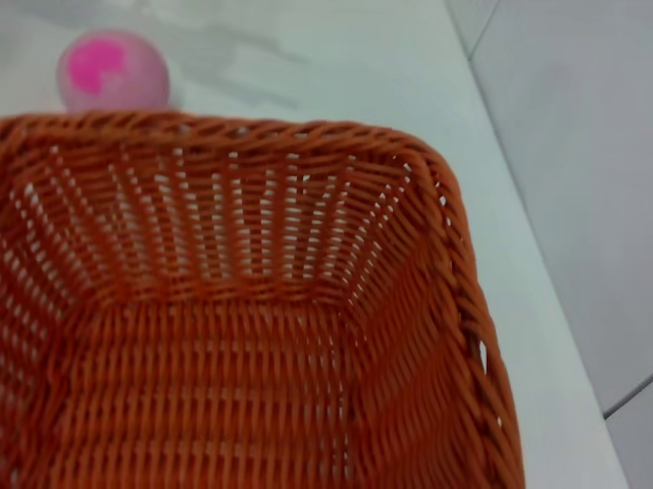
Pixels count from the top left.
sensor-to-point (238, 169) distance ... 292 millimeters.
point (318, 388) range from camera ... 336 millimeters.
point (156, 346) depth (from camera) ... 335 millimeters.
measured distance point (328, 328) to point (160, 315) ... 95 millimeters.
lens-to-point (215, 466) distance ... 296 millimeters.
